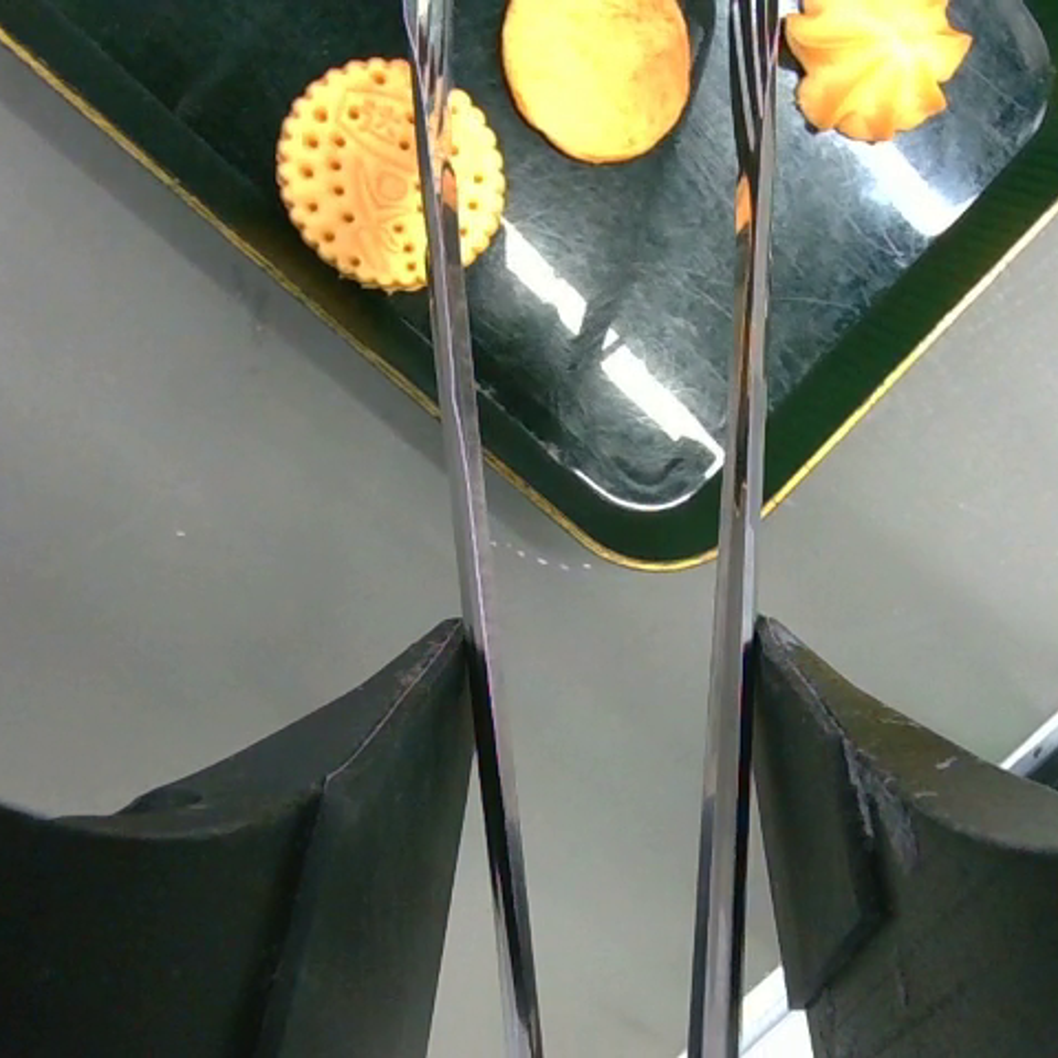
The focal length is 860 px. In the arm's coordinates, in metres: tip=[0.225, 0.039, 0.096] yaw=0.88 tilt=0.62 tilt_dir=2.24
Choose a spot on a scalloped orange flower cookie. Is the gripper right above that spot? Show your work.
Scalloped orange flower cookie: at (880, 60)
Going straight down, the gripper lands at: (573, 540)
Offset right in the image ≈ 0.077 m
Offset up in the image ≈ 0.111 m
Image right, in the arm's axes = (cos(yaw), sin(yaw)) = (cos(0.88), sin(0.88)) = (0.637, 0.771)
Image up, in the arm's axes = (-sin(yaw), cos(yaw)) = (-0.771, 0.637)
Move = offset right * image right + offset up * image up = 0.077 * (0.637, 0.771) + 0.111 * (-0.771, 0.637) = (-0.037, 0.130) m
Target = tip + move = (0.225, 0.039) + (-0.037, 0.130) = (0.188, 0.169) m
Distance to move = sqrt((-0.037)^2 + 0.130^2) = 0.135 m
Lined up (within 0.02 m)? 0.135 >= 0.02, so no
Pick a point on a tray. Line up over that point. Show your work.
Tray: at (600, 292)
Going straight down, the gripper lands at: (573, 540)
Offset right in the image ≈ 0.010 m
Offset up in the image ≈ 0.059 m
Image right, in the arm's axes = (cos(yaw), sin(yaw)) = (cos(0.88), sin(0.88)) = (0.637, 0.771)
Image up, in the arm's axes = (-sin(yaw), cos(yaw)) = (-0.771, 0.637)
Move = offset right * image right + offset up * image up = 0.010 * (0.637, 0.771) + 0.059 * (-0.771, 0.637) = (-0.039, 0.045) m
Target = tip + move = (0.225, 0.039) + (-0.039, 0.045) = (0.186, 0.084) m
Distance to move = sqrt((-0.039)^2 + 0.045^2) = 0.060 m
Lined up to begin with (within 0.02 m)? 0.060 >= 0.02, so no
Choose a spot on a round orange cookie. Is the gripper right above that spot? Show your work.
Round orange cookie: at (351, 186)
Going straight down, the gripper lands at: (573, 540)
Offset right in the image ≈ -0.046 m
Offset up in the image ≈ 0.081 m
Image right, in the arm's axes = (cos(yaw), sin(yaw)) = (cos(0.88), sin(0.88)) = (0.637, 0.771)
Image up, in the arm's axes = (-sin(yaw), cos(yaw)) = (-0.771, 0.637)
Move = offset right * image right + offset up * image up = -0.046 * (0.637, 0.771) + 0.081 * (-0.771, 0.637) = (-0.092, 0.016) m
Target = tip + move = (0.225, 0.039) + (-0.092, 0.016) = (0.133, 0.055) m
Distance to move = sqrt((-0.092)^2 + 0.016^2) = 0.093 m
Lined up (within 0.02 m)? 0.093 >= 0.02, so no
